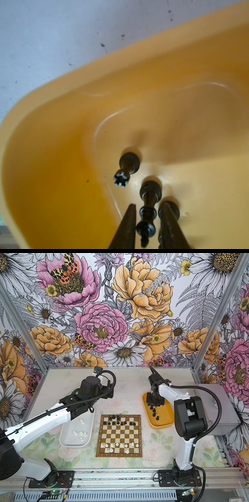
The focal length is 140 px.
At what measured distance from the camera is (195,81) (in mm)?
94

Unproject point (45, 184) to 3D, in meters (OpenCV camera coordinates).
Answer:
(-0.046, 0.034, 0.091)

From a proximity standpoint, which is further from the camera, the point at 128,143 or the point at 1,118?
the point at 1,118

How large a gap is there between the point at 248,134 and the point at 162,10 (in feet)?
0.347

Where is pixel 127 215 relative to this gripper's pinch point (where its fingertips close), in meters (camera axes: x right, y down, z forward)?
(-0.013, -0.006, -0.012)

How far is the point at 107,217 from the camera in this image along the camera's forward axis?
0.129 m

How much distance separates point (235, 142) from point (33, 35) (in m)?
0.177

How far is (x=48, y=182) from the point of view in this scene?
9.3 cm

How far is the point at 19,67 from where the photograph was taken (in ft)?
0.445

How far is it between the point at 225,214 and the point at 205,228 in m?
0.023

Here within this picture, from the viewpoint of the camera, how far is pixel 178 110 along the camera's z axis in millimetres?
103

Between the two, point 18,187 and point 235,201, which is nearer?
point 18,187

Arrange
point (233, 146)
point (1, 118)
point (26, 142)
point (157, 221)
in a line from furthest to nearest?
1. point (1, 118)
2. point (157, 221)
3. point (233, 146)
4. point (26, 142)

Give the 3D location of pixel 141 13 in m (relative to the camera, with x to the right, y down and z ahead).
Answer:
(0.013, -0.074, 0.102)

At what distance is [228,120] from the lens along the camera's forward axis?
0.095 metres

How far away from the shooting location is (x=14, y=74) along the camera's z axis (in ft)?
0.452

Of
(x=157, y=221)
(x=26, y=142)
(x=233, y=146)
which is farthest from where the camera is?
(x=157, y=221)

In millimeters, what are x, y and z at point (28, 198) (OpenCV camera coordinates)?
(-50, 37, 82)

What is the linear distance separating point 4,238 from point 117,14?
0.804 feet

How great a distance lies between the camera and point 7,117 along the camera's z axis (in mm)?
63

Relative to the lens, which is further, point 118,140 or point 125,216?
point 118,140

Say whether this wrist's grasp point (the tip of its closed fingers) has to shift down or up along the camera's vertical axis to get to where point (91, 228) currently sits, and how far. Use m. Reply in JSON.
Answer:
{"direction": "down", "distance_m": 0.022}

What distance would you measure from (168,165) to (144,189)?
1.11 inches

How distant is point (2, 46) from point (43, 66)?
1.39 inches

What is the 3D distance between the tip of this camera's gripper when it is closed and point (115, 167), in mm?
47

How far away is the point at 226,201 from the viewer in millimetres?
107

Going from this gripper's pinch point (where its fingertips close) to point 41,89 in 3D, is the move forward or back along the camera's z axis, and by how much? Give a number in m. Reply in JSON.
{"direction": "back", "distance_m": 0.033}
